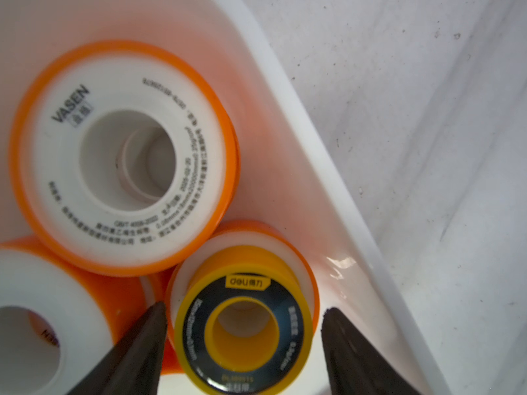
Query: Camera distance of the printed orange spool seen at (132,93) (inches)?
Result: approx. 2.8 inches
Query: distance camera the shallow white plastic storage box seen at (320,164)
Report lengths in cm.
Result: approx. 6.2 centimeters
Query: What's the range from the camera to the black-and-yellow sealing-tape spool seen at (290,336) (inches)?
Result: approx. 3.5 inches
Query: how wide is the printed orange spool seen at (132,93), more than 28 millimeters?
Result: yes
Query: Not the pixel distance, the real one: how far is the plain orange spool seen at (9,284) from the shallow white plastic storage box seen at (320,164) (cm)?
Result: approx. 10.6 centimeters
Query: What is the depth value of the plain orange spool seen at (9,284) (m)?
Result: approx. 0.073 meters
